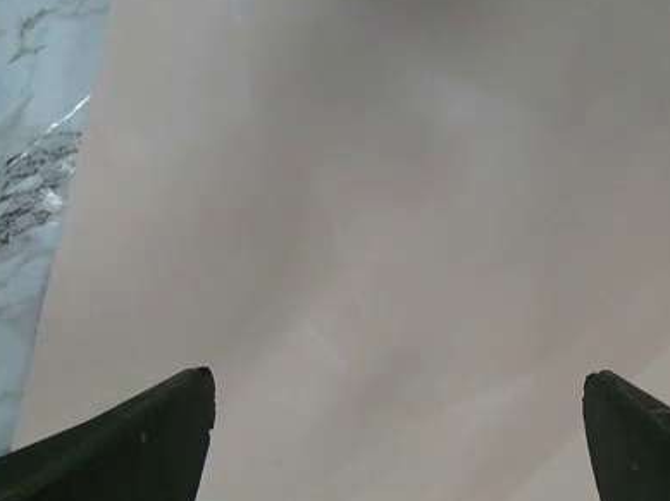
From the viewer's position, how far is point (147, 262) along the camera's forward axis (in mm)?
256

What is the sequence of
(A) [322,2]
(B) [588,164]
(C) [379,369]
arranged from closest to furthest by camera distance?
(A) [322,2]
(B) [588,164]
(C) [379,369]

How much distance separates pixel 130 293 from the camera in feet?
0.852

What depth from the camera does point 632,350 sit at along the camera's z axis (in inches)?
11.18

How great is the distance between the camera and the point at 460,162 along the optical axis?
0.252 metres

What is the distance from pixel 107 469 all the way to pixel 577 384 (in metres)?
0.234

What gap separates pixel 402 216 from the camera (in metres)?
0.257

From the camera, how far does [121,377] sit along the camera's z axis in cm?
27.0

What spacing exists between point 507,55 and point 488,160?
0.038 metres

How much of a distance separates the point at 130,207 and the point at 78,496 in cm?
16.6

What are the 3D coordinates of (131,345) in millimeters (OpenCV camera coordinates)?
(-76, 36, 266)

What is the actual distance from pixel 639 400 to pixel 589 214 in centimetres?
16.2

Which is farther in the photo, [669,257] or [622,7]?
[669,257]

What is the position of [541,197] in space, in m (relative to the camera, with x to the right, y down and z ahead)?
(0.081, -0.021, 0.259)

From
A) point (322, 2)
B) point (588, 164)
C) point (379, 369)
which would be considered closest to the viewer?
point (322, 2)

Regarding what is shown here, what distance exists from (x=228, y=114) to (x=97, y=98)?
42 mm

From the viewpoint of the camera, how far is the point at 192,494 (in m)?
0.139

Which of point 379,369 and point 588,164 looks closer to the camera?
point 588,164

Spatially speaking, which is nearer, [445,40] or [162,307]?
[445,40]

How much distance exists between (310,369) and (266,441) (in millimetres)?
38

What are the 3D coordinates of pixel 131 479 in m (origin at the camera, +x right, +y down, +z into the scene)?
(-0.033, 0.037, 0.112)

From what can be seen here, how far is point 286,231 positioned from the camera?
256 millimetres

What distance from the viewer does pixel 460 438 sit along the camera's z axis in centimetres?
29.1
